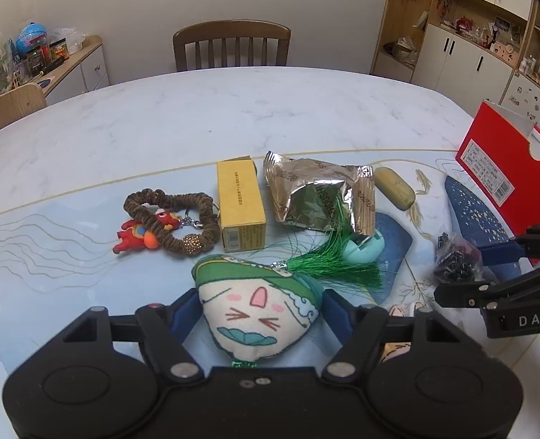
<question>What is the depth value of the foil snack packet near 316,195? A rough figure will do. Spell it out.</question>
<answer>Seven inches</answer>
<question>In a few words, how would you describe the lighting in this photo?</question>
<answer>Bright, even indoor light</answer>
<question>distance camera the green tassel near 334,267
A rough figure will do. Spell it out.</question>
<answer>Seven inches</answer>
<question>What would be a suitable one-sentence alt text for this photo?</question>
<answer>A black gripper reaches around a green and white plush item with an animal face on a table scattered with small objects.</answer>
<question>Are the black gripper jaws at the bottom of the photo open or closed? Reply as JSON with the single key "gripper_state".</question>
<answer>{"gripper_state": "open"}</answer>
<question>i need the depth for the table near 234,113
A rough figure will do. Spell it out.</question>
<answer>Thirteen inches</answer>
